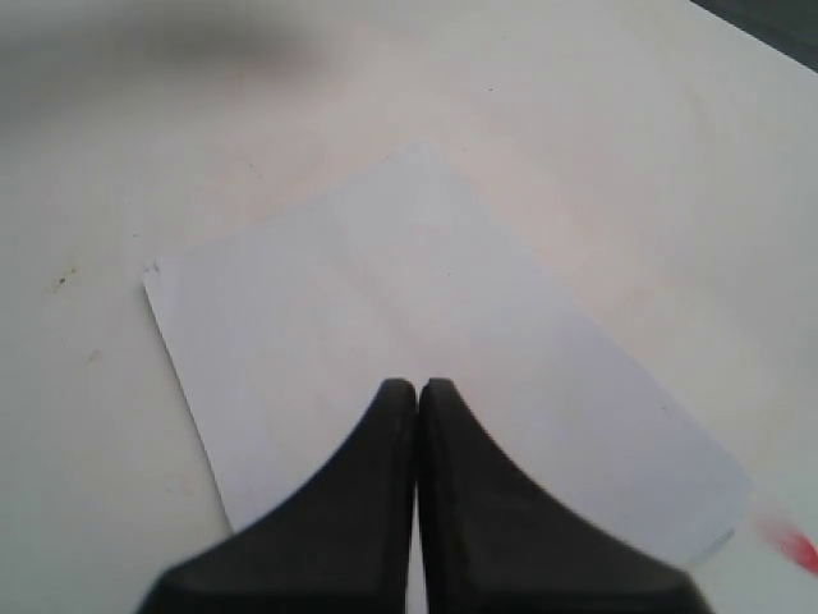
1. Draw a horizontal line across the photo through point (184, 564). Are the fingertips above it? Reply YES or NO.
YES
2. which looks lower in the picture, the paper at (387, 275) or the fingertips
the fingertips
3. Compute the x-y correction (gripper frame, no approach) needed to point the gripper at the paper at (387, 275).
left 0.4 inches; down 2.4 inches
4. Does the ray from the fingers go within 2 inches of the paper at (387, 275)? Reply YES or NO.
NO
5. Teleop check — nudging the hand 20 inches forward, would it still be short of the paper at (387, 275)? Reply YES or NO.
NO
